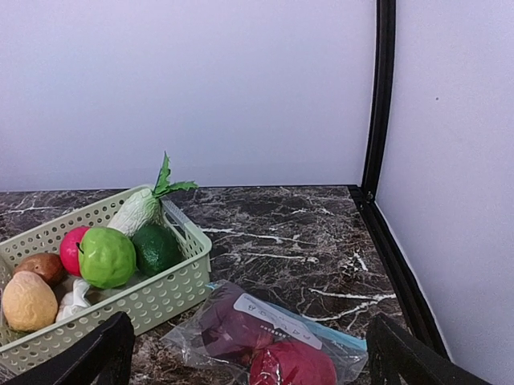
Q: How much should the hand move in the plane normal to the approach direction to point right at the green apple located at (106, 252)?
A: Left 6.5 inches, down 3.7 inches
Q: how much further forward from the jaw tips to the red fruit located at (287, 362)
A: 1.9 inches
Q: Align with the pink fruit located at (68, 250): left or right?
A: Left
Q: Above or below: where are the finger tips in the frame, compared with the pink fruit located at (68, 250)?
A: Below
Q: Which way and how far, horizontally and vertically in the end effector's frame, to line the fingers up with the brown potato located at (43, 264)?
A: Left 11.4 inches, down 5.3 inches
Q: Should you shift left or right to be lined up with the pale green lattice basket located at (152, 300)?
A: Left
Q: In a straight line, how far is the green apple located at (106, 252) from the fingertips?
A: 9.8 inches
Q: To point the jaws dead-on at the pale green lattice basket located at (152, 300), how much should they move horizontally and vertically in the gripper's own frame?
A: Left 4.1 inches, down 5.1 inches
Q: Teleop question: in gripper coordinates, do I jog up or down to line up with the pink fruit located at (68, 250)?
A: Down
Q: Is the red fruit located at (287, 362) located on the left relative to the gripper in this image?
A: No
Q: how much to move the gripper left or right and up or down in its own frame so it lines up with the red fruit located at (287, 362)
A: Right 1.2 inches, down 4.5 inches
